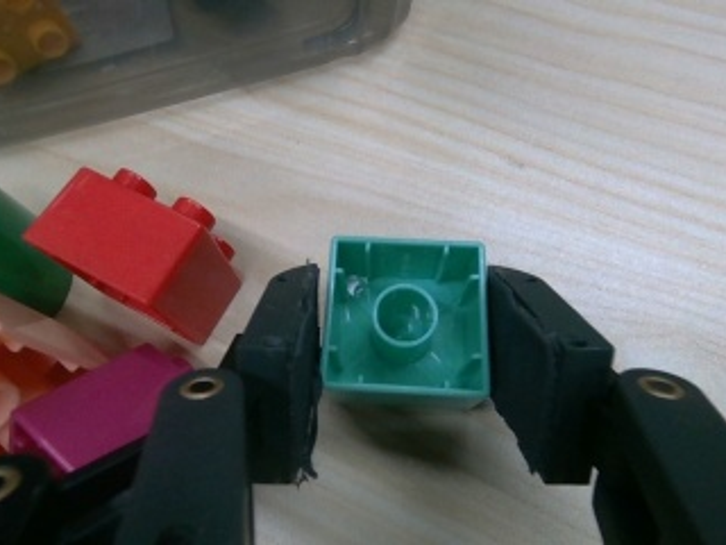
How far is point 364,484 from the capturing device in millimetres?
107

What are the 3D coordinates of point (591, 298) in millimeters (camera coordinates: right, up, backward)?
(56, -6, -122)

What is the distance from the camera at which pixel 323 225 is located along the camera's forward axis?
131 mm

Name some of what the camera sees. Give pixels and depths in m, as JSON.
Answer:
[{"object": "small green brick", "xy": [404, 325], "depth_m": 0.093}, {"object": "red brick", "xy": [130, 244], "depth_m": 0.096}]

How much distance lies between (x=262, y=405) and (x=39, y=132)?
0.378 ft

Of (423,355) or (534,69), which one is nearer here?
(423,355)

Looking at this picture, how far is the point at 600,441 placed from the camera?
0.235ft

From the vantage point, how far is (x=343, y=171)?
5.41 inches

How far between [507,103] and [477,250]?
74 mm

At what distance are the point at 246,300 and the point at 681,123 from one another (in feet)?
0.432

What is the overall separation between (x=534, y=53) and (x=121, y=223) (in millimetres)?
129

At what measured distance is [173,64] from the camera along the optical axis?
0.468 feet

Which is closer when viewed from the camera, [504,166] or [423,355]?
[423,355]

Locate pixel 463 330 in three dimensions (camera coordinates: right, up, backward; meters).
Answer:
(0.019, -0.011, -0.094)

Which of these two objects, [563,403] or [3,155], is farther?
[3,155]

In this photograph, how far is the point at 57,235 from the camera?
0.316 feet

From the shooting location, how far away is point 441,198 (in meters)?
0.133

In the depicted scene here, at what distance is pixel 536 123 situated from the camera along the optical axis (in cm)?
14.2
